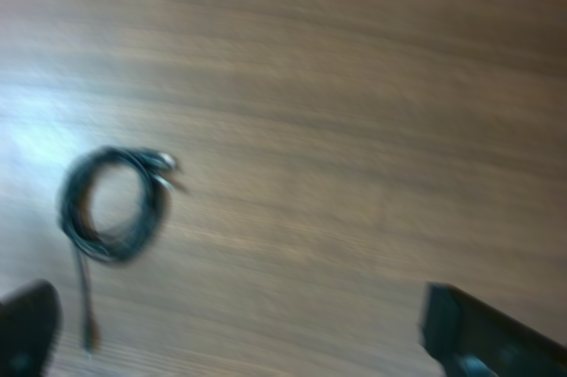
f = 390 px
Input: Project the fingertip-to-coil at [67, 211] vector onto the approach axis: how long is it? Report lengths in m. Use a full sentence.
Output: The gripper's remaining advance to be level with the coil at [67, 211] is 0.302 m.
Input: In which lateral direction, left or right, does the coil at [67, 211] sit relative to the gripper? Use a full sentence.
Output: With the gripper as reference, the coil at [67, 211] sits to the left.
